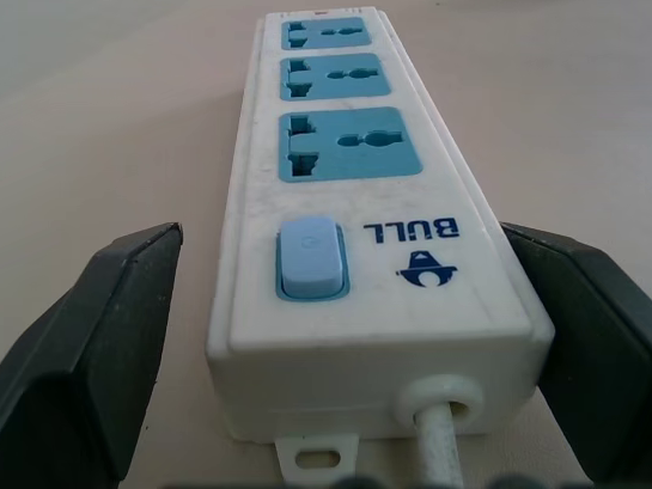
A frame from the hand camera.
Please report the distance between the lens and the blue switch at (310, 243).
(A) 48 millimeters
(B) 84 millimeters
=> B
What's the actual width across the blue switch at (310, 243)?
=> 12 millimeters
Could you work out the distance between the power strip at (377, 300) and the blue switch at (310, 243)?
=> 16 millimeters
Camera-to-power strip at (377, 300) range?
(A) 77 millimeters
(B) 125 millimeters
(C) 203 millimeters
(D) 48 millimeters
=> A
